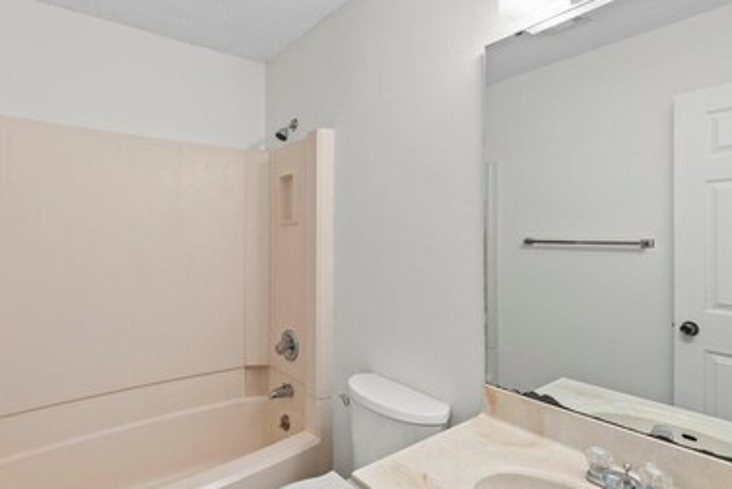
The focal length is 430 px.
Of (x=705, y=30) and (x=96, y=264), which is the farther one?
(x=96, y=264)

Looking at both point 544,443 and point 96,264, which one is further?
point 96,264

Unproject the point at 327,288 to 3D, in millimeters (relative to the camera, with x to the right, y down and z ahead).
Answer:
(-203, 195, 1945)

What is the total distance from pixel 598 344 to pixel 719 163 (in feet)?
1.56

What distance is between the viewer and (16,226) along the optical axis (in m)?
1.61

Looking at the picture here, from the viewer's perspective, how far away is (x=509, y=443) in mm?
1167

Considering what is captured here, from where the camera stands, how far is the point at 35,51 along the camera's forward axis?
1699mm

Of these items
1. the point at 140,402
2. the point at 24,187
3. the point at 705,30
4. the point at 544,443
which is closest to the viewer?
the point at 705,30

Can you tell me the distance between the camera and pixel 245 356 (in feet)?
7.59

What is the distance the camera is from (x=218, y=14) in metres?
1.89

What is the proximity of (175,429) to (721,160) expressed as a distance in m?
2.25

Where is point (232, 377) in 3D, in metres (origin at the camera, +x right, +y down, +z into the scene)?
(-0.76, 0.72, 2.28)

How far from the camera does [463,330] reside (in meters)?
1.43

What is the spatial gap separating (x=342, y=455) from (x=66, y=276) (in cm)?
143

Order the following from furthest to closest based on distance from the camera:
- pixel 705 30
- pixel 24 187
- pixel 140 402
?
pixel 140 402 → pixel 24 187 → pixel 705 30

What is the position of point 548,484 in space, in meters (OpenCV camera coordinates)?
(0.38, 0.52, 1.01)

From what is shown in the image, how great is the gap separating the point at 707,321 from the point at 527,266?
1.31 feet

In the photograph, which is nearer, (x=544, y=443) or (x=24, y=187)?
(x=544, y=443)

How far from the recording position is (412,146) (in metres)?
1.57

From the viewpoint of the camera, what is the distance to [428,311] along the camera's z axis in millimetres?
1538

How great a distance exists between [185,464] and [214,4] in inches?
85.4

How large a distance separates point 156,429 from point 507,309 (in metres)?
1.71

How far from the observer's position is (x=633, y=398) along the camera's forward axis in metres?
1.10
